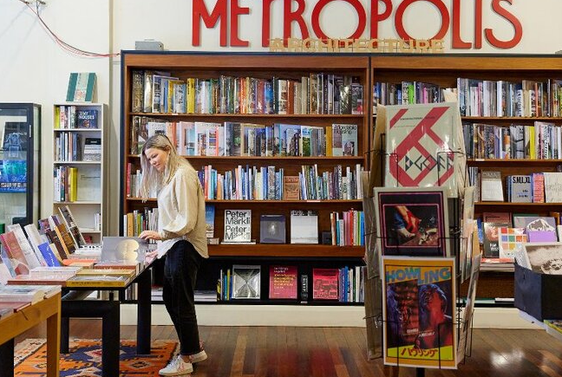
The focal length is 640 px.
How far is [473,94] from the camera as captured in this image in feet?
19.7

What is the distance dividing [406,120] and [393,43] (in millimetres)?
2913

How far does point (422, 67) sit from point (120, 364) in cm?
359

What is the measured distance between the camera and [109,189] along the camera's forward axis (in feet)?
20.8

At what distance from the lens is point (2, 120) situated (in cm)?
614

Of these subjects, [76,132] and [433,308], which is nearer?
[433,308]

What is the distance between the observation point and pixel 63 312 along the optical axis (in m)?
3.63

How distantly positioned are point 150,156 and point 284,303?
7.55 feet

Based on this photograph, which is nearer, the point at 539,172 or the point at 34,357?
the point at 34,357

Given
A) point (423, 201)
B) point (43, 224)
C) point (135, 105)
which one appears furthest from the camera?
point (135, 105)

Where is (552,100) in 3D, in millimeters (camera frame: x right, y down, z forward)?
(2547, -831, 6022)

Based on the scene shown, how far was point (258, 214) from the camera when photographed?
6.25 m

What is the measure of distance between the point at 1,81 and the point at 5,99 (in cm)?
19

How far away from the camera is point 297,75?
6130mm

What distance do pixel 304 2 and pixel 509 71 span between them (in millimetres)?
2062

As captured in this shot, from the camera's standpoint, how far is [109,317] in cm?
363

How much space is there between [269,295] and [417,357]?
334cm

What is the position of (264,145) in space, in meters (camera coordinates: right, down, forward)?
(-0.16, -0.41, 6.01)

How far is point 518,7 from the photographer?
623 cm

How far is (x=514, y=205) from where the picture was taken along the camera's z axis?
623cm

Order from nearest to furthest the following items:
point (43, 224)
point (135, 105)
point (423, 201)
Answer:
point (423, 201) → point (43, 224) → point (135, 105)

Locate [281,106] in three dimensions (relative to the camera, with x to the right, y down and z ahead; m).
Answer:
(0.00, -0.77, 6.00)
